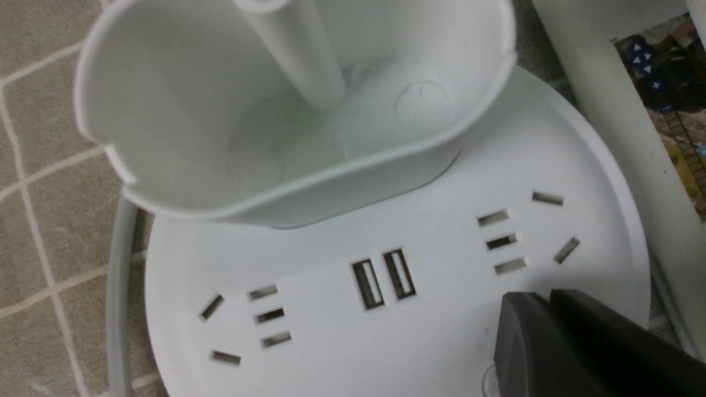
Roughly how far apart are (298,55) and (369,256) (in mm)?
55

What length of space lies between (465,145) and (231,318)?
0.076 metres

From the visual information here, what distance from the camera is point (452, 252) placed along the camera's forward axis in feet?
0.414

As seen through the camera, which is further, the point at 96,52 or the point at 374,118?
the point at 374,118

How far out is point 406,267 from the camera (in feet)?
0.417

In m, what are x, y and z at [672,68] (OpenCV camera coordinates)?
(0.092, -0.040, 0.146)

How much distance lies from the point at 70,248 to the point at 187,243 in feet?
0.197

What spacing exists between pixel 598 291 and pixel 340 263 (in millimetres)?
64

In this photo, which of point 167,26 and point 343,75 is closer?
point 167,26

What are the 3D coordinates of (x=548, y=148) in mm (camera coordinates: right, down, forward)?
(49, -14, 126)

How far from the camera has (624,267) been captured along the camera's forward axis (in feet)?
0.409

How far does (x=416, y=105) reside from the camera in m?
0.130

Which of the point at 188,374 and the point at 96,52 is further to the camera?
the point at 188,374

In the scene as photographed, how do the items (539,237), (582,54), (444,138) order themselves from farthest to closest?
1. (582,54)
2. (539,237)
3. (444,138)

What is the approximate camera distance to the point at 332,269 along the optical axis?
0.129 metres

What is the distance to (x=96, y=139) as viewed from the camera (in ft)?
0.266

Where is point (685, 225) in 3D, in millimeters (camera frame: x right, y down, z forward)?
(94, 6, 142)

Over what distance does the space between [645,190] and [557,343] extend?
0.240 ft

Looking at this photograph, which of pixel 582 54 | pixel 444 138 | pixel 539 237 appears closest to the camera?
pixel 444 138

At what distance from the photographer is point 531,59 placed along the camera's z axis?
0.155 metres

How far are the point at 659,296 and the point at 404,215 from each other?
8.2cm

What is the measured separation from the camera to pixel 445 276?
12.6 centimetres

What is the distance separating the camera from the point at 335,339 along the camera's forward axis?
0.127m
